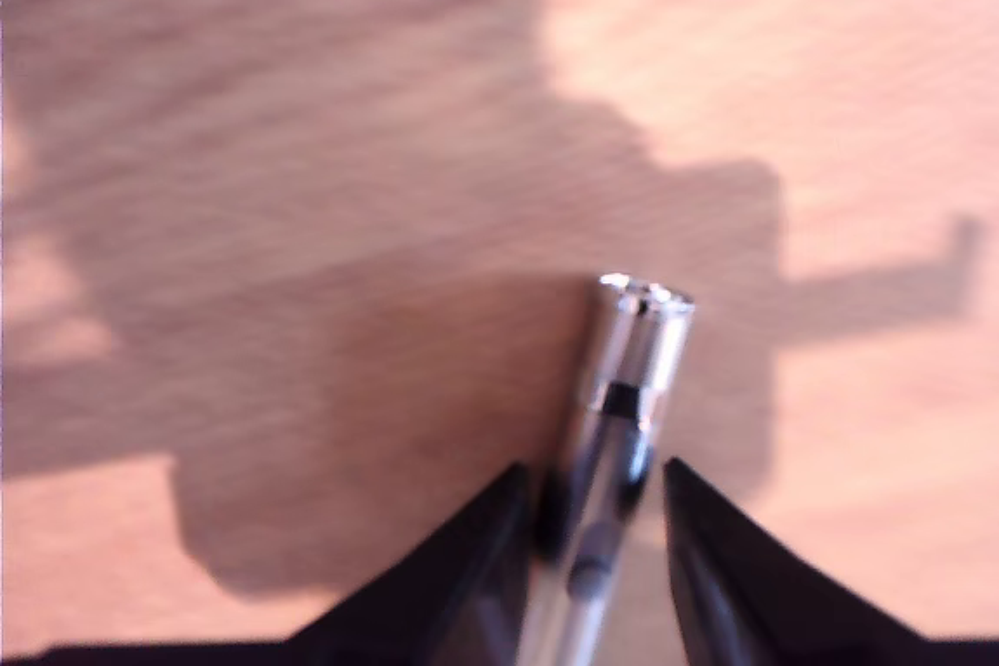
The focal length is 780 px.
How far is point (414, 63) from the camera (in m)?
0.13
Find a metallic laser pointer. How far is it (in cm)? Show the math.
Pixel: (643, 320)
Edges: (545, 491), (632, 514)
Span in pixels = sqrt((632 - 545)^2 + (514 - 491)^2) = 90 px
Physical span: about 1.6 cm
Depth = focal length * physical span / span in pixels = 780 * 1.6 / 90 = 13.9 cm
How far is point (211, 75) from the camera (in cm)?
12.4
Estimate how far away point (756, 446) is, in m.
0.16
